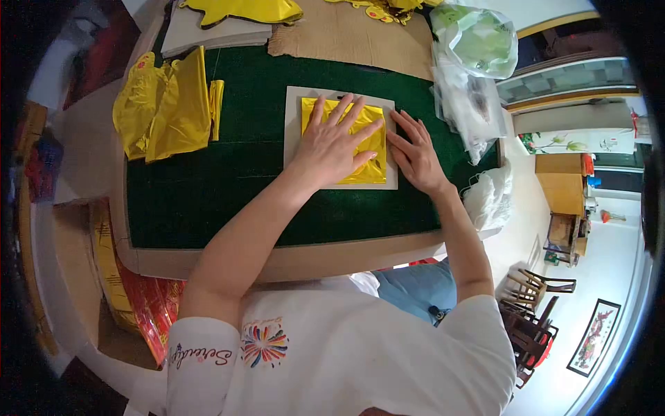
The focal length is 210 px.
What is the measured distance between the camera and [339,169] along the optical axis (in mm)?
296

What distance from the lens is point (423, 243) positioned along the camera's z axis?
1.242 ft

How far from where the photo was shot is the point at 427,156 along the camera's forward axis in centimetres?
32.6

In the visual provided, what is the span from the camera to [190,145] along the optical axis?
0.236 meters

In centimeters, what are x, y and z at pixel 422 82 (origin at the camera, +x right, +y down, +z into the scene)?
(18.3, -25.6, 36.1)

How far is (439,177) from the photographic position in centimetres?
32.8

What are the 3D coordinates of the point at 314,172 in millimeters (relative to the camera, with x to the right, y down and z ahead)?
(-26, -42, 271)

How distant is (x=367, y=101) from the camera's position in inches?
13.52

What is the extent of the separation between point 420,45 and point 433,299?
0.710 m

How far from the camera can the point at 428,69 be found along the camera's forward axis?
1.180ft

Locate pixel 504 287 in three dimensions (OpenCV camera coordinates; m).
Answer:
(2.682, 1.293, 2.358)

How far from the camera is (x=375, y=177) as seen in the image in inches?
13.30

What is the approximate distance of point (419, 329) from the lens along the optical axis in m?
0.234
